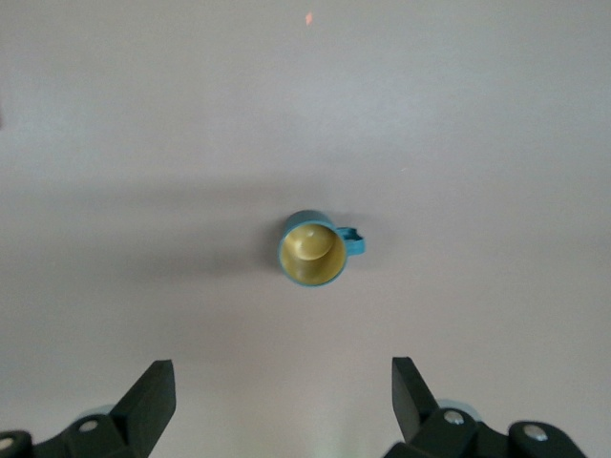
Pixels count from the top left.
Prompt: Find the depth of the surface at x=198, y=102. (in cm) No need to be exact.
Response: I'd say 48 centimetres.

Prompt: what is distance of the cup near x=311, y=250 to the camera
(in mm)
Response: Looks like 504 millimetres.

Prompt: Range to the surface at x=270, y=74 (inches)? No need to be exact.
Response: I'd say 19 inches.

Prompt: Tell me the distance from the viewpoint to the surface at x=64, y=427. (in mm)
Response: 590 millimetres or so.

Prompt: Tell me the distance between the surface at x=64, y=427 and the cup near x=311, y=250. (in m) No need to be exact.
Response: Straight line: 0.50 metres.

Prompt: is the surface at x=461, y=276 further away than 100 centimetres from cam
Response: no

